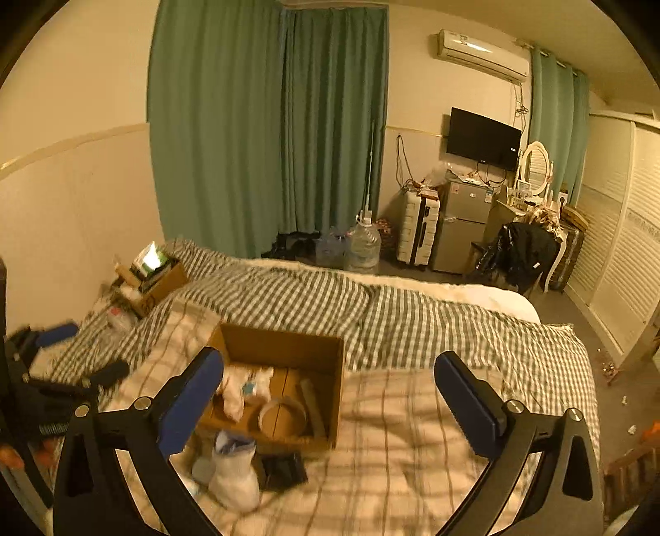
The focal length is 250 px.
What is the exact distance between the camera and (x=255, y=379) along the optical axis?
1.290 ft

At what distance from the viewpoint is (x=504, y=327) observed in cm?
50.6

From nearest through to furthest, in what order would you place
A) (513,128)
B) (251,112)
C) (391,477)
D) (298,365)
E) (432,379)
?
(391,477)
(432,379)
(298,365)
(251,112)
(513,128)

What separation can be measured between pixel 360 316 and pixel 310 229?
206.3 centimetres

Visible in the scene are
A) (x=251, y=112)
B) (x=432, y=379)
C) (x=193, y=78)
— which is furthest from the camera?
(x=251, y=112)

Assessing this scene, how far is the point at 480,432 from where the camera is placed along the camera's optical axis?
2.43 inches

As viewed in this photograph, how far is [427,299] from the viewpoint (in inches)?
24.96

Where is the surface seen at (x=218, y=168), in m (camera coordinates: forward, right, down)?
(1.256, -0.630, -0.615)

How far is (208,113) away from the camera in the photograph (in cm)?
101.1

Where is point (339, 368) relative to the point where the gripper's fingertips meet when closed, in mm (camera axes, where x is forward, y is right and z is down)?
(252, 14, 107)

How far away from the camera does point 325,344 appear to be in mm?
418

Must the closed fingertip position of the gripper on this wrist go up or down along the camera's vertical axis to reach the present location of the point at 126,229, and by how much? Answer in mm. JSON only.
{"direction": "up", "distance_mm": 199}

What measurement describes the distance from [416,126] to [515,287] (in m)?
1.55

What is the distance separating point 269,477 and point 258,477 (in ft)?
0.10

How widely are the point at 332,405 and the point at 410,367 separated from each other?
16.3 cm

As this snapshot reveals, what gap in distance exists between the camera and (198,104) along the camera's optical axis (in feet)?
2.99

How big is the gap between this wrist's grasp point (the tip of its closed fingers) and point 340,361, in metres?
0.27

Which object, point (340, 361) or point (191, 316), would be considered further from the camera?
point (191, 316)

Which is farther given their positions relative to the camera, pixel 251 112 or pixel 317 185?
pixel 317 185

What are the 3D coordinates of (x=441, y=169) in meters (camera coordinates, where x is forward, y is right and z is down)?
(1.977, 0.994, -0.955)

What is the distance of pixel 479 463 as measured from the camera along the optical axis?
0.25m

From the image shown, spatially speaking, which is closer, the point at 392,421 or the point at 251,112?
the point at 392,421

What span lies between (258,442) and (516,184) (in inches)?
100.98

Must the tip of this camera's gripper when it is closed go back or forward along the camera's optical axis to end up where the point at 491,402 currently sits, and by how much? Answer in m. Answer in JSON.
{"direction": "back", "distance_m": 0.064}

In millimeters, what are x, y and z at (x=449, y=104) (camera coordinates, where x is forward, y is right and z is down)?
(1664, 1040, -1506)

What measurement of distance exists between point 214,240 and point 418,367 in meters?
1.29

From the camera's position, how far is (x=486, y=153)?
5.785ft
